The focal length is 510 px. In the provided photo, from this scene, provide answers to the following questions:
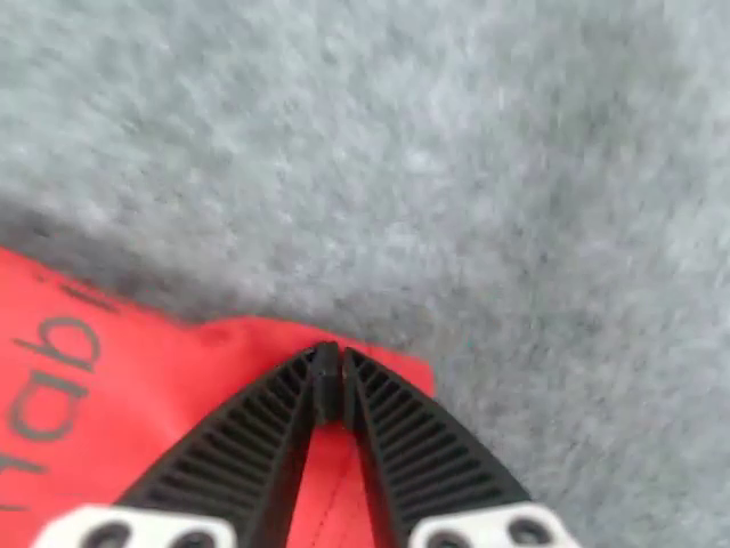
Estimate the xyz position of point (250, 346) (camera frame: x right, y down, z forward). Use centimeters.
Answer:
(-2.9, 1.7, 11.9)

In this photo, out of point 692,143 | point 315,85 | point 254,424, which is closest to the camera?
point 254,424

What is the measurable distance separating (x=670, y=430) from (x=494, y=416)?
0.056 m

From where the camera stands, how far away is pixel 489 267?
0.135 m

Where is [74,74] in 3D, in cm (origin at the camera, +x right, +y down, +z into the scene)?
(-6.5, -4.3, 11.1)

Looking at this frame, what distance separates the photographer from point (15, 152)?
11.0 centimetres

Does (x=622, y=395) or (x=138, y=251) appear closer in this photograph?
(x=138, y=251)

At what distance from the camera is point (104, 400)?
0.111 meters

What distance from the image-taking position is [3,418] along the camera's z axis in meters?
0.106

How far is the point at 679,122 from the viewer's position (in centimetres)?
14.2

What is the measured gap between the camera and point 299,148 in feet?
0.402

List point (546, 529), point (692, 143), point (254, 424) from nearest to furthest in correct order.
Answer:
point (546, 529)
point (254, 424)
point (692, 143)

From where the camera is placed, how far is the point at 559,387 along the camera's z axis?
0.142 m

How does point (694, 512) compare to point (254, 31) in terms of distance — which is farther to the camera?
point (694, 512)

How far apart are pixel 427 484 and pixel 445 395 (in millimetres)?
51

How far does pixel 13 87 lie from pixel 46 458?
0.079 meters

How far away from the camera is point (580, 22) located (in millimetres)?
134

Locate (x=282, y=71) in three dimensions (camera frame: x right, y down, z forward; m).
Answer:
(-0.022, -0.047, 0.120)

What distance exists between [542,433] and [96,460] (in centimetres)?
11.1

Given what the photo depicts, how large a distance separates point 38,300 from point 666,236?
0.156 metres

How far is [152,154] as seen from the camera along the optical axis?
0.116 metres

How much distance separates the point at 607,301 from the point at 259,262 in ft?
0.310
